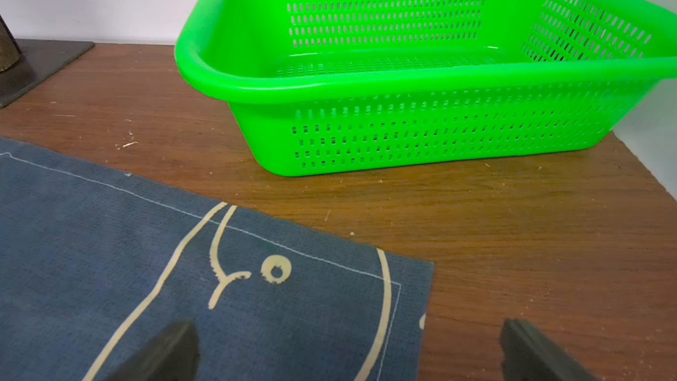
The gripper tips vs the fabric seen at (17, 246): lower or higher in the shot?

In the shot, the gripper tips appear lower than the fabric seen at (17, 246).

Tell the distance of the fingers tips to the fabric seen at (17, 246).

It measures 23.8 centimeters.

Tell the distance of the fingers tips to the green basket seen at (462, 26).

It measures 41.3 centimeters.

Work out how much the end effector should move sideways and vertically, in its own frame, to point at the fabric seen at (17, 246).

It's 20.5 centimeters left and 6.1 centimeters down.

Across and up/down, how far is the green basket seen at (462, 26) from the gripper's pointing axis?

Move 17.0 centimeters right and 3.4 centimeters up.

